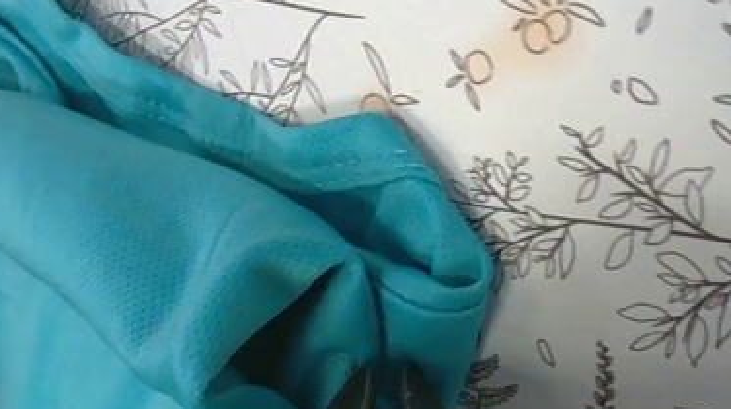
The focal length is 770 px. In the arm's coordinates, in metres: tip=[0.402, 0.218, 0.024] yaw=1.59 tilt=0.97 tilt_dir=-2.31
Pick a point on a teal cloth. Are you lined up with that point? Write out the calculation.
Teal cloth: at (182, 265)
Going straight down, the gripper lands at: (422, 368)
Offset right in the image ~ -0.027 m
Offset up in the image ~ 0.024 m
Image right, in the arm's axes = (cos(yaw), sin(yaw)) = (cos(1.59), sin(1.59)) = (-0.019, 1.000)
Image up, in the arm's axes = (-sin(yaw), cos(yaw)) = (-1.000, -0.019)
Move = offset right * image right + offset up * image up = -0.027 * (-0.019, 1.000) + 0.024 * (-1.000, -0.019) = (-0.023, -0.027) m
Target = tip + move = (0.402, 0.218) + (-0.023, -0.027) = (0.379, 0.191) m
Length of the move = sqrt((-0.023)**2 + (-0.027)**2) = 0.035 m
Lined up (within 0.02 m)? 0.035 >= 0.02, so no
